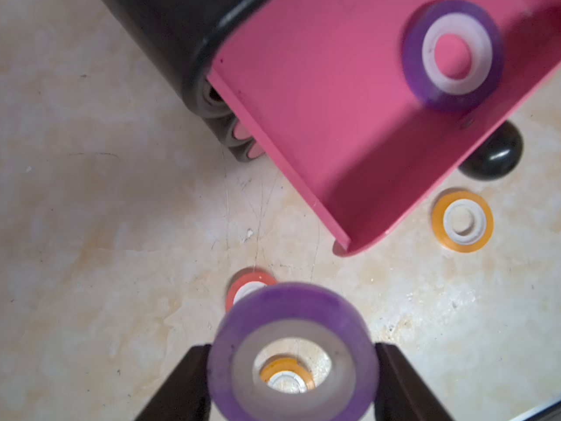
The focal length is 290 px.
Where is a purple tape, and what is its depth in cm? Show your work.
Location: (459, 18)
Opposite edges: (402, 54), (504, 54)
Size in pixels = 504 − 402 = 102 px
True size ≈ 5.6 cm
Depth = focal length × true size / size in pixels = 290 × 5.6 / 102 = 15.9 cm
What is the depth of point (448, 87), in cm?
15.7
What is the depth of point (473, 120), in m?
0.15
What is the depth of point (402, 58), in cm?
15.8
